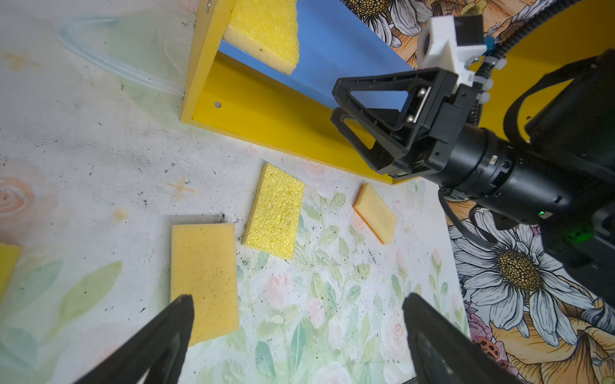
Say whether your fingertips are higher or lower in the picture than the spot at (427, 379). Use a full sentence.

In the picture, the fingertips appear higher than the spot at (427, 379).

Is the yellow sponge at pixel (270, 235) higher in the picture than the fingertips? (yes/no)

Yes.

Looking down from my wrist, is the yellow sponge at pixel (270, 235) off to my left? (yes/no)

yes

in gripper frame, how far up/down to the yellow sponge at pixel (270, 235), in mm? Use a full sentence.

The TCP, moving up or down in the gripper frame to center on the yellow sponge at pixel (270, 235), needs to go 109 millimetres down.

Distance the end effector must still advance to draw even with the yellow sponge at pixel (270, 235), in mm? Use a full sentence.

The remaining forward travel before the fingers are even with the yellow sponge at pixel (270, 235) is 183 millimetres.

